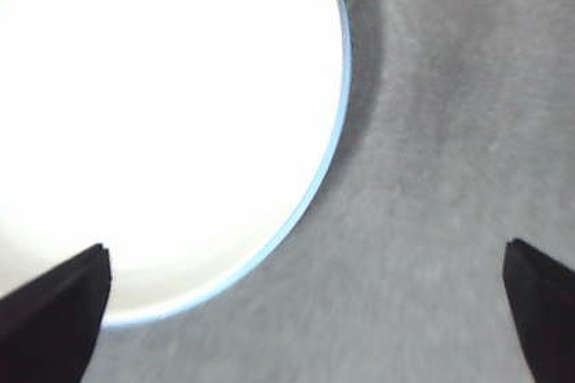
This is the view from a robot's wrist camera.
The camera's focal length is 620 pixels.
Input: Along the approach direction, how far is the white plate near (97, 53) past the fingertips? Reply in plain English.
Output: Something like 16.2 centimetres.
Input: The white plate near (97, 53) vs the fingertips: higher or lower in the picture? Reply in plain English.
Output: In the picture, the white plate near (97, 53) appears higher than the fingertips.
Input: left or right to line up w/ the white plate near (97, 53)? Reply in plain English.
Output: Left, that's it.
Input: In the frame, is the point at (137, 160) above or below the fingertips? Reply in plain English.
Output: The point at (137, 160) appears above the fingertips in the frame.
